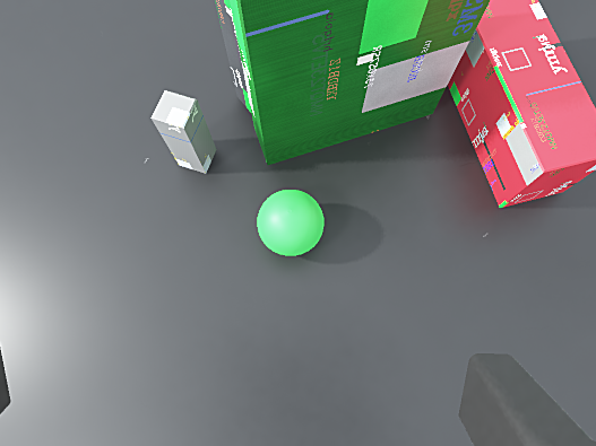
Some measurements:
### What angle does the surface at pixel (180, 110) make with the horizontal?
Around 0°.

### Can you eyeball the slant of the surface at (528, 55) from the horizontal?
Around 0°.

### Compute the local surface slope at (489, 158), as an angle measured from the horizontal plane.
Around 90°.

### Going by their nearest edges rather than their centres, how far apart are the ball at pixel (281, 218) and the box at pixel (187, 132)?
Around 5.1 centimeters.

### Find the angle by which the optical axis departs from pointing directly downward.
Around 19°.

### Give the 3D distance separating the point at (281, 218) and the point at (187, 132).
Around 7.1 centimeters.

